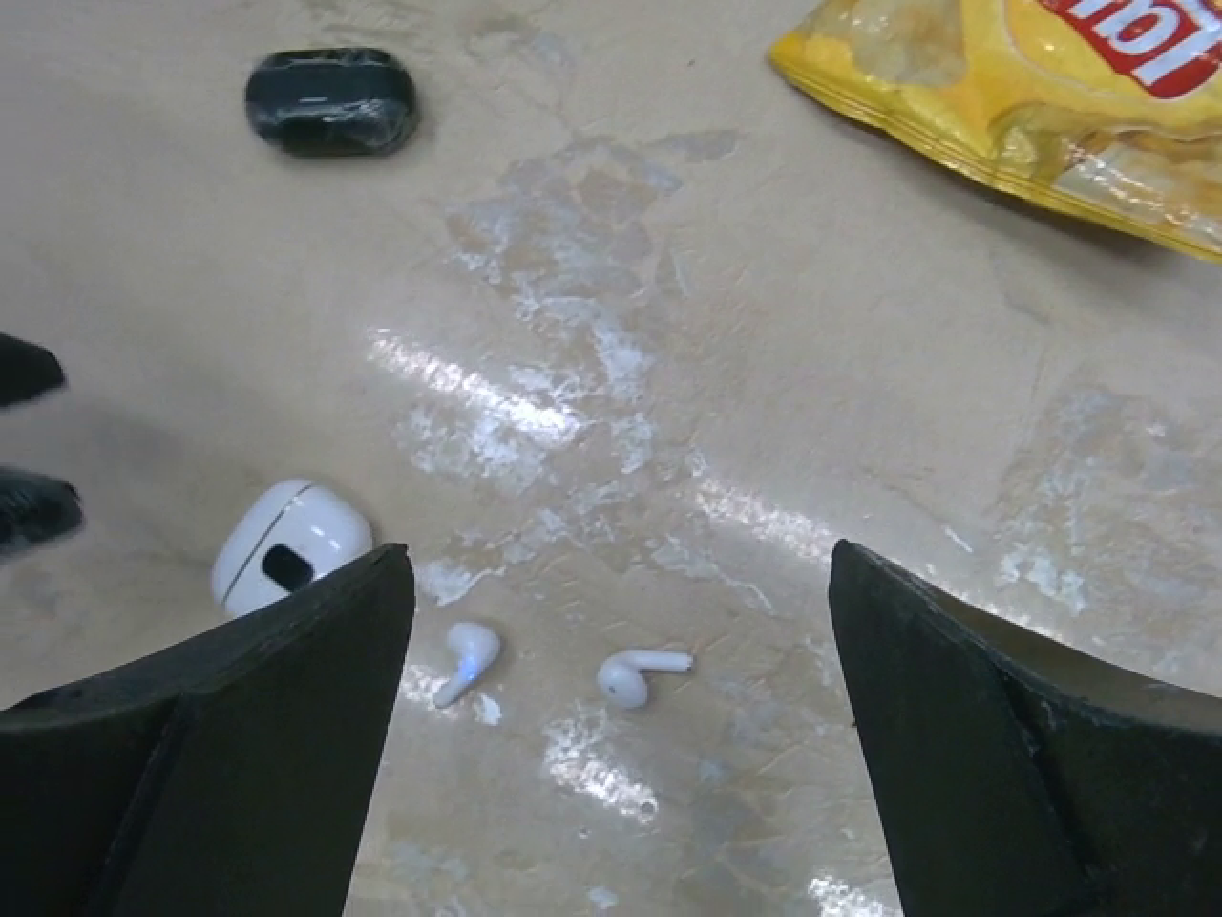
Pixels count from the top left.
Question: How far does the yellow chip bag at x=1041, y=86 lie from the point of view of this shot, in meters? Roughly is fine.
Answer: The yellow chip bag at x=1041, y=86 sits about 0.26 meters away.

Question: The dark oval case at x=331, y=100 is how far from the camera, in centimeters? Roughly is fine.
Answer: That's 28 centimeters.

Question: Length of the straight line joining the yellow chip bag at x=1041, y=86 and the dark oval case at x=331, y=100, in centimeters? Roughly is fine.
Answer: approx 25 centimeters

